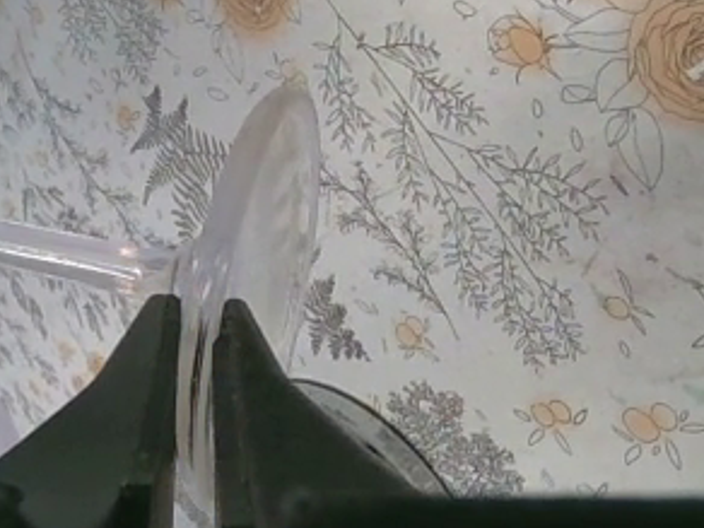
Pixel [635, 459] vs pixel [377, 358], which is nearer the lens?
pixel [635, 459]

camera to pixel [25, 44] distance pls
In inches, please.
19.0 inches

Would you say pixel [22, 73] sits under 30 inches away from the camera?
yes

